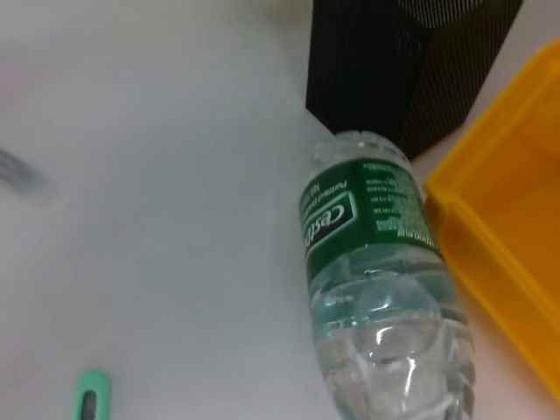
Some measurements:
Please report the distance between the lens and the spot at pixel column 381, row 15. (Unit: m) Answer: 0.229 meters
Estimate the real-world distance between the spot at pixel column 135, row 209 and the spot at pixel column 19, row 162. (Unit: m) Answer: 0.076 meters
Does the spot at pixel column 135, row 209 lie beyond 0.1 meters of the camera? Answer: yes
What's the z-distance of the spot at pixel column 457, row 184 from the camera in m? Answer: 0.231 meters
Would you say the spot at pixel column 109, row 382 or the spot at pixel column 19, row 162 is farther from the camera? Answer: the spot at pixel column 19, row 162
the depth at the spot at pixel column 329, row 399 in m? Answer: 0.250 meters
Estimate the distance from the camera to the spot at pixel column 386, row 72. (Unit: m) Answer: 0.247 meters
